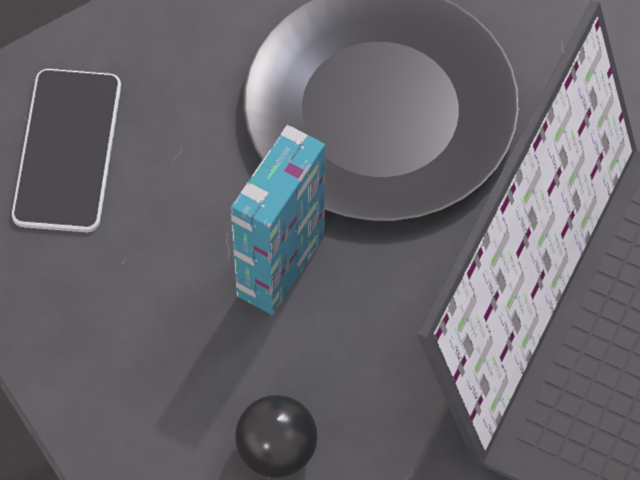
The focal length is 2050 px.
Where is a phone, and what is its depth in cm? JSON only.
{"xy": [67, 151], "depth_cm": 180.6}
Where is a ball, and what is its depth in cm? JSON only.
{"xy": [276, 436], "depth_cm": 162.5}
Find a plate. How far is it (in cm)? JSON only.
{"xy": [386, 101], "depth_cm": 183.6}
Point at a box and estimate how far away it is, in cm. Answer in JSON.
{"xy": [279, 219], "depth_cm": 161.3}
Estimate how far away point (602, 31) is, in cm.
166.8
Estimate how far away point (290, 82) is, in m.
1.839
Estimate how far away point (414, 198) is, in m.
1.779
